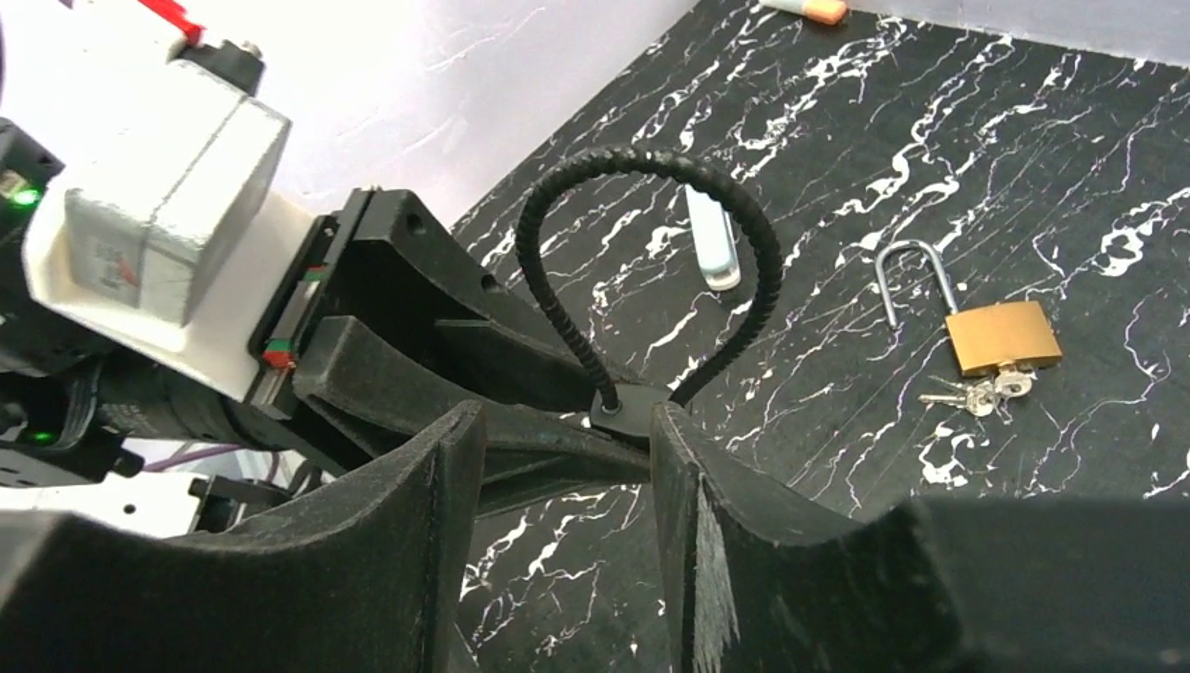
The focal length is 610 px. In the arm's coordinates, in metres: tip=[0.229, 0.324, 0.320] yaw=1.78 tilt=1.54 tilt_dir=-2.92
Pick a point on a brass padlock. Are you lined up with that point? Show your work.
Brass padlock: at (1002, 332)
Going straight down, the gripper lands at: (781, 650)
Error right in the image ≈ 0.183 m
Error up in the image ≈ 0.171 m
Image right, in the arm's axes = (cos(yaw), sin(yaw)) = (cos(1.78), sin(1.78)) = (-0.208, 0.978)
Image up, in the arm's axes = (-sin(yaw), cos(yaw)) = (-0.978, -0.208)
Move = error right × image right + error up × image up = 0.183 × (-0.208, 0.978) + 0.171 × (-0.978, -0.208) = (-0.205, 0.143) m
New position = tip + move = (0.229, 0.324) + (-0.205, 0.143) = (0.024, 0.467) m
Length of the move = √((-0.205)² + 0.143²) = 0.250 m
Lined up (within 0.02 m)? 0.250 ≥ 0.02, so no
